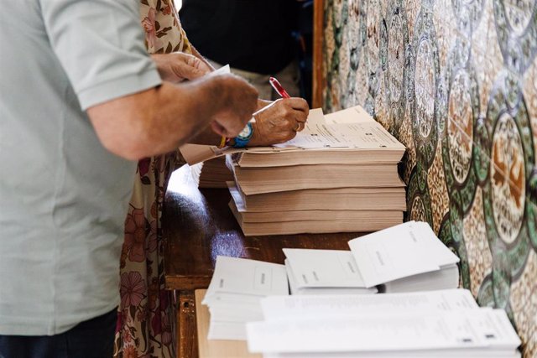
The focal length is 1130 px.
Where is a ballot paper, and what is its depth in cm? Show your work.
Position in the image: (365, 303)
Edges: (261, 307), (474, 300)
Span in pixels = √((474 − 261)² + (307 − 300)²) = 213 px
Actual span ≈ 28.0 cm
Depth = focal length × actual span ÷ span in pixels = 1130 × 28.0 ÷ 213 = 148.5 cm
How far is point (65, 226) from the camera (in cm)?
147.8
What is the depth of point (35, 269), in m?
1.482
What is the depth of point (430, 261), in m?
1.589
